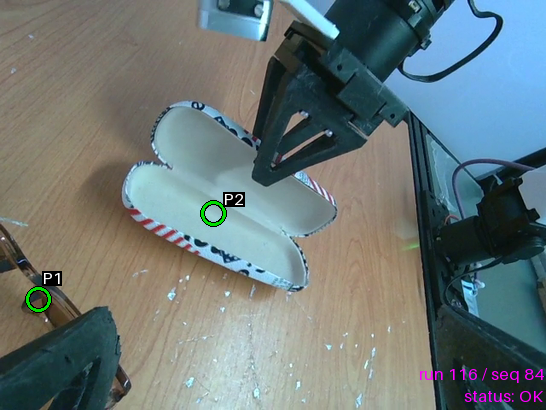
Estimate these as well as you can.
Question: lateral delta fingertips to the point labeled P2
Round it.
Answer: It comes to 5 cm to the left.

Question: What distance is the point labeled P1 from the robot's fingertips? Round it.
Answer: It's 13 cm.

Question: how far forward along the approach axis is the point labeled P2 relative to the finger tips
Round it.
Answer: I'd say 16 cm.

